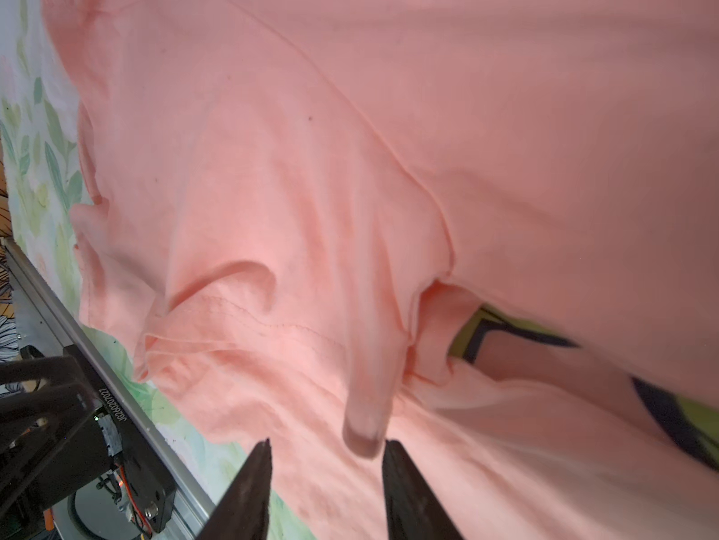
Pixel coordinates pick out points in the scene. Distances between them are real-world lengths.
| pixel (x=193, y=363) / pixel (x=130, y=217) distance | 3.6 inches |
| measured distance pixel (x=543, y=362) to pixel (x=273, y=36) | 5.4 inches |
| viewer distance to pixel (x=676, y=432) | 3.3 inches |
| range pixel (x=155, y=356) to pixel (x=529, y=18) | 8.7 inches |
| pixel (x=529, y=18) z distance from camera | 3.3 inches |
